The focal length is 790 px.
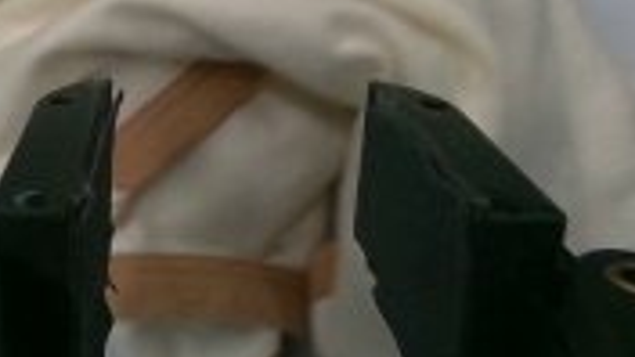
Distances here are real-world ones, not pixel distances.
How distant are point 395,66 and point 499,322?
0.062m

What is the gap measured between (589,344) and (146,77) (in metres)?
0.085

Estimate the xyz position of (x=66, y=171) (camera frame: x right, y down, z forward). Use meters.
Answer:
(-0.025, -0.001, 0.075)

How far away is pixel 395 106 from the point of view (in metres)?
0.095

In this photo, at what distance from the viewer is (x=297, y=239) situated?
0.165 m

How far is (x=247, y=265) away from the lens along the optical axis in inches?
6.03

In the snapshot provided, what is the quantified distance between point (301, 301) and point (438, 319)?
0.270 feet

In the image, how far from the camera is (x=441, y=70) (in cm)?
13.1

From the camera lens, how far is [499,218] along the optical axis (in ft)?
0.244

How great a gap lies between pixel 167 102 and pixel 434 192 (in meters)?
0.064

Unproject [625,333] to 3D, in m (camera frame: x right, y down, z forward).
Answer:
(0.023, 0.012, 0.068)

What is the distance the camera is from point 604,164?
0.607ft

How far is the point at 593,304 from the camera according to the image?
0.071 meters

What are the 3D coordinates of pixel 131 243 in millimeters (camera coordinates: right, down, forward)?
(-35, 12, 144)

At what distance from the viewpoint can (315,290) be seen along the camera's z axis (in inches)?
6.19

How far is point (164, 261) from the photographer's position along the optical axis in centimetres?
14.4
